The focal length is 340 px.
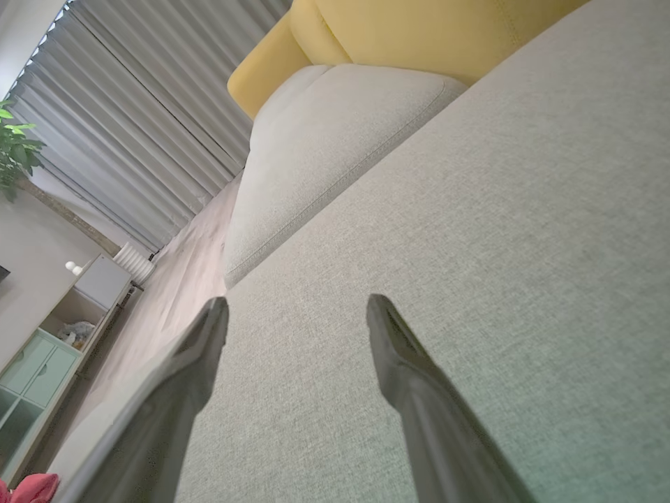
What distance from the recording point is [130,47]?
301.6 centimetres

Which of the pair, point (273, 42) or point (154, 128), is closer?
point (273, 42)

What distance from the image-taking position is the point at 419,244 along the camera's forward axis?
0.826ft

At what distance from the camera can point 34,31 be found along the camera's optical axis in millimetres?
2779

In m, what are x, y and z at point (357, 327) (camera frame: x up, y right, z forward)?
(-0.051, 0.015, 0.229)

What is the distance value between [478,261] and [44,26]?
4.18 m

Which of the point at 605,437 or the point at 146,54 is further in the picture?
the point at 146,54

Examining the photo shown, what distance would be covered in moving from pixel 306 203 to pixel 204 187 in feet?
11.18

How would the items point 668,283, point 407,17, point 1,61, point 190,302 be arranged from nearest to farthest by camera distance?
point 668,283 < point 407,17 < point 190,302 < point 1,61

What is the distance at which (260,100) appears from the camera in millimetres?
2680

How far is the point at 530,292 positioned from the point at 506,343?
0.096 feet

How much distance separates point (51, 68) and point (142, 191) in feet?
4.38

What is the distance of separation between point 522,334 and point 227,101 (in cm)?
371.0

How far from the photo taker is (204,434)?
251 mm

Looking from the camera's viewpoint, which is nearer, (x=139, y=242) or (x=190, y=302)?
(x=190, y=302)

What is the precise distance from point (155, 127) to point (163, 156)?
0.28m

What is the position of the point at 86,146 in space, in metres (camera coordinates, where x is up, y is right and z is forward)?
(1.085, -2.530, 3.286)

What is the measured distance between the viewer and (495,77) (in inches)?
15.67

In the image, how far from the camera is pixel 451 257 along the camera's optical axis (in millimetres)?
223

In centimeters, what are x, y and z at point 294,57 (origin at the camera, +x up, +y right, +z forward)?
(136.9, -29.5, 251.7)

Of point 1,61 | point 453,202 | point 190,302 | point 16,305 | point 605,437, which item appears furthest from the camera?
point 1,61

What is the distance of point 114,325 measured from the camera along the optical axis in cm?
274.3

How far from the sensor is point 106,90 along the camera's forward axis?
3116 mm
